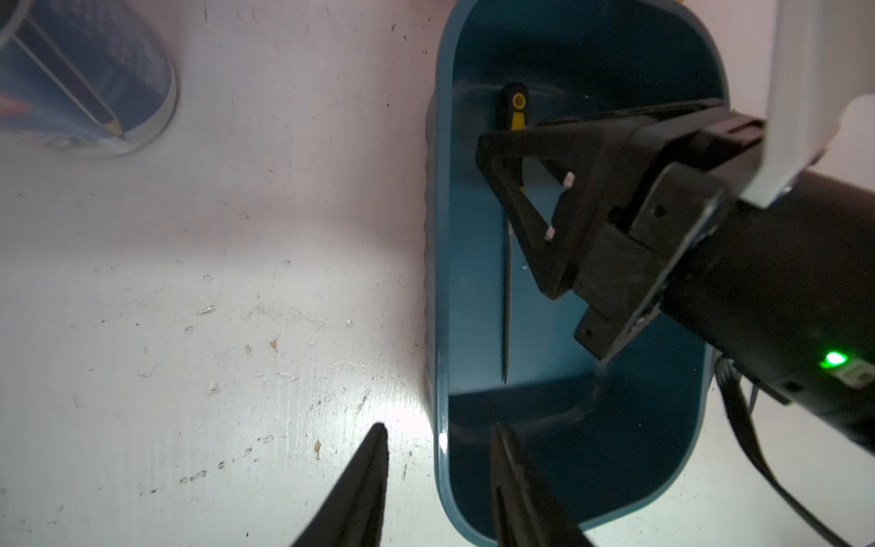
what is distance of the shallow teal plastic storage box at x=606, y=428 to the camera
A rough figure will do. -> 20 cm
Which way to the shallow teal plastic storage box from the tool tip, left or right? -> right
